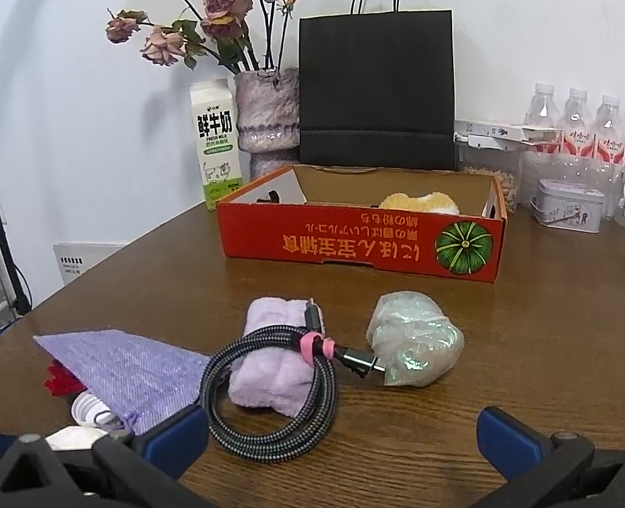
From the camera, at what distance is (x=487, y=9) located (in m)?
0.578

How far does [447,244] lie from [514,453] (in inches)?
12.67

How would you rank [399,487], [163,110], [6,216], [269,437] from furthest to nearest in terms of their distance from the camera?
[6,216] > [163,110] > [269,437] > [399,487]

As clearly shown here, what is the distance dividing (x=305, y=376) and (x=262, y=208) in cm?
25.3

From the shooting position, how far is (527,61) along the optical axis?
58.8cm

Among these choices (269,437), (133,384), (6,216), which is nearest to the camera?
(269,437)

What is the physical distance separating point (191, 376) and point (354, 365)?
0.385 feet

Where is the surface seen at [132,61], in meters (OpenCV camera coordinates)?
(-0.440, -0.478, 0.855)

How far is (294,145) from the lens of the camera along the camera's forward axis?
69.4 cm

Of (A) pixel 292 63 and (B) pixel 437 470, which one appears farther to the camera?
(A) pixel 292 63

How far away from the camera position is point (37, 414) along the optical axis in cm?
25.6

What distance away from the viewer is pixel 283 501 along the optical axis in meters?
0.188

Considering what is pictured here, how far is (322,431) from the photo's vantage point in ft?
0.730

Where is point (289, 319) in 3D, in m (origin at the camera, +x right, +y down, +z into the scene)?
(-0.016, 0.045, 0.284)

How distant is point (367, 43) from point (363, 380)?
523 mm

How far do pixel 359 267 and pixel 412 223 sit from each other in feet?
0.265

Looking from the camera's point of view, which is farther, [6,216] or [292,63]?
[6,216]

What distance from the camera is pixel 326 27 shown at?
59.6 centimetres

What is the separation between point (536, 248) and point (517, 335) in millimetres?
223

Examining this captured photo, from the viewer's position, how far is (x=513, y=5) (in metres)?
0.556

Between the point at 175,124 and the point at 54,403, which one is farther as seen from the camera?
the point at 175,124

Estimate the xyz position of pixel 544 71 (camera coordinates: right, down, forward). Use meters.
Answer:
(0.389, -0.335, 0.583)

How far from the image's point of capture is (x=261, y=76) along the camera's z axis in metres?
0.640
